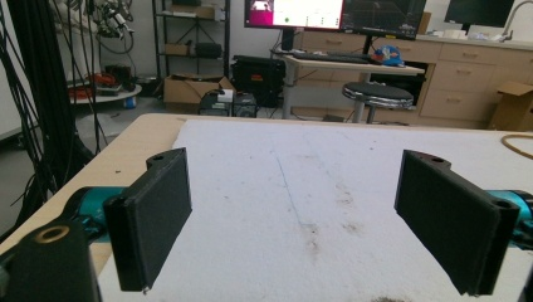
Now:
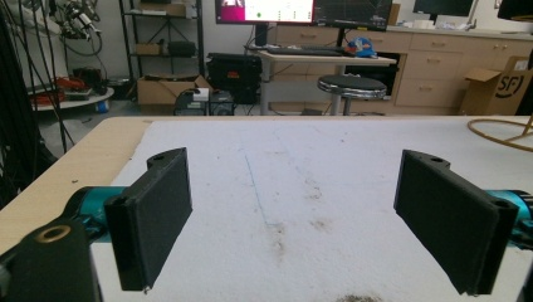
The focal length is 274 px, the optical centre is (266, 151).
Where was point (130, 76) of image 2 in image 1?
[157, 74]
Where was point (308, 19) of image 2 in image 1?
[336, 25]
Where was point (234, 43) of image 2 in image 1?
[260, 47]
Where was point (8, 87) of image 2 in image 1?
[51, 81]
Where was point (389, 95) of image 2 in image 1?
[414, 105]
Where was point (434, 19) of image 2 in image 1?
[466, 29]
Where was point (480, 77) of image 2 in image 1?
[514, 91]
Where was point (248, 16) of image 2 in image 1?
[276, 21]
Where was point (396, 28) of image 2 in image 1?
[426, 37]
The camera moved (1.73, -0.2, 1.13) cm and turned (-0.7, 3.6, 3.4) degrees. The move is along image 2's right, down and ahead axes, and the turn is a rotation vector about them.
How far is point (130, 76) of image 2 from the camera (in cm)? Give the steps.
Match in image 1: (157, 74)
Lens distortion: small
Corrected for the turn = (157, 74) rotated by (0.7, -3.6, -3.4) degrees = (131, 75)
Parallax in x = 131 − 130 = 1 px, too small to triangulate
Estimated depth ≈ 277.4 cm
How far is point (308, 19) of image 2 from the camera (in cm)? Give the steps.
Match in image 1: (336, 25)
Lens distortion: small
Corrected for the turn = (336, 25) rotated by (0.7, -3.6, -3.4) degrees = (311, 19)
Parallax in x = 311 − 308 = 3 px, too small to triangulate
Estimated depth ≈ 172.7 cm
